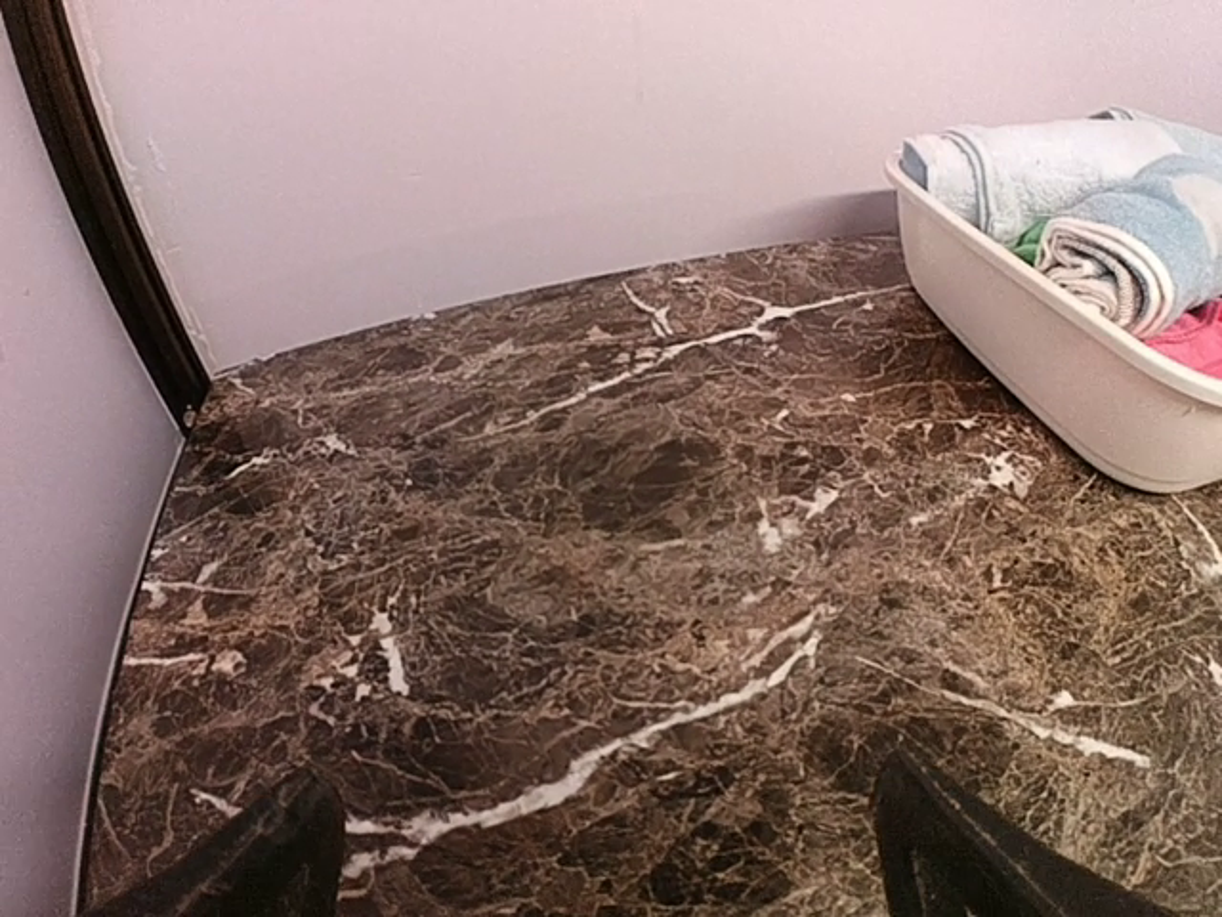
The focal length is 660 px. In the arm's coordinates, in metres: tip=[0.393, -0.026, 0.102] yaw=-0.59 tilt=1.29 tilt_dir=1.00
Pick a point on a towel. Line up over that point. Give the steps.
Towel: at (1135, 249)
Going straight down, the gripper lands at: (637, 910)
Error right in the picture ≈ 0.209 m
Error up in the picture ≈ 0.155 m
Picture right, in the arm's axes = (cos(yaw), sin(yaw)) = (cos(-0.59), sin(-0.59)) = (0.831, -0.556)
Picture up, in the arm's axes = (-sin(yaw), cos(yaw)) = (0.556, 0.831)
Move = error right · picture right + error up · picture up = 0.209 · (0.831, -0.556) + 0.155 · (0.556, 0.831) = (0.260, 0.013) m
Goal = tip + move = (0.393, -0.026) + (0.260, 0.013) = (0.653, -0.013) m
Distance to move = √(0.260² + 0.013²) = 0.260 m
Lined up before the move (within 0.02 m)? 0.260 ≥ 0.02, so no
